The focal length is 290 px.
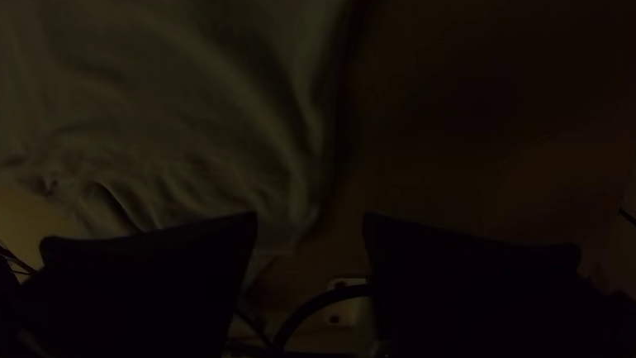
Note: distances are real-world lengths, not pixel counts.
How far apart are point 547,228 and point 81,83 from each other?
1.188 feet

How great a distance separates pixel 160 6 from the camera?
0.115 metres

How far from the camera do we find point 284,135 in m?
0.142

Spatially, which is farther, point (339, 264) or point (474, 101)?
point (339, 264)

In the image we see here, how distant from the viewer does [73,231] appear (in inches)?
6.90

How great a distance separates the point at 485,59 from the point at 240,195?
0.159 meters

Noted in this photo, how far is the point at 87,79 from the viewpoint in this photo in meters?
0.131

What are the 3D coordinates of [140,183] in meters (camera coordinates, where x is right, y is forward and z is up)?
(-0.116, 0.160, -0.006)

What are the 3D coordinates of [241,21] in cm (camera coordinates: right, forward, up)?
(-3.8, 12.1, 7.7)

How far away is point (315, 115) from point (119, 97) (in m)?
0.121

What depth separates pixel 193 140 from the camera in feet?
0.486

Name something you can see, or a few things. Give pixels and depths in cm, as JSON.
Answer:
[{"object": "t-shirt", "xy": [163, 99], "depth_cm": 13.8}]

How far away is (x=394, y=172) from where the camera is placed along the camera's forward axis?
15.5 centimetres

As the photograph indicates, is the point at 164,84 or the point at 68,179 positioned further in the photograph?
the point at 68,179

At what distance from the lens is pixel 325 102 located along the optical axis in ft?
0.438

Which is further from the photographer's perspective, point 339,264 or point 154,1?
point 339,264

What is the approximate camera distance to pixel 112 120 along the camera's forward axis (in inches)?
5.63

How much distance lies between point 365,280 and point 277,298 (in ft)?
0.213
